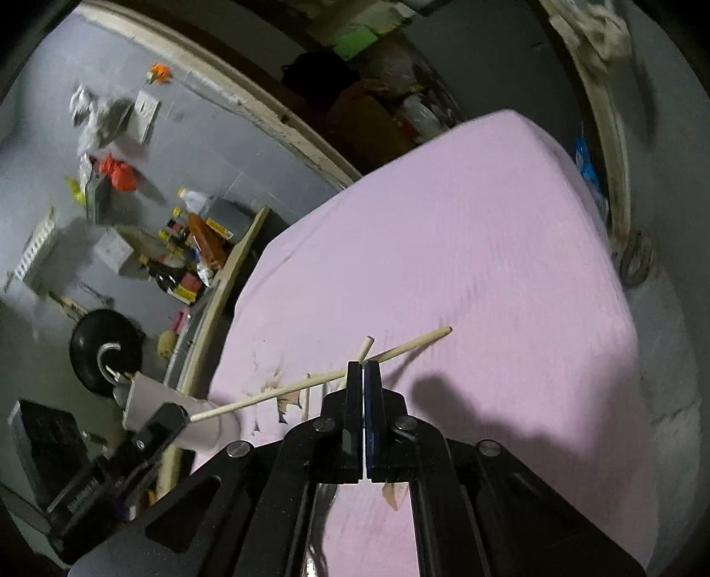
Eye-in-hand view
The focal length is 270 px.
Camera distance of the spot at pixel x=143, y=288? Approx. 82.9 cm
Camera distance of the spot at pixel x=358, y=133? Approx. 119.6 cm
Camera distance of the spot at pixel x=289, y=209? Approx. 74.2 cm
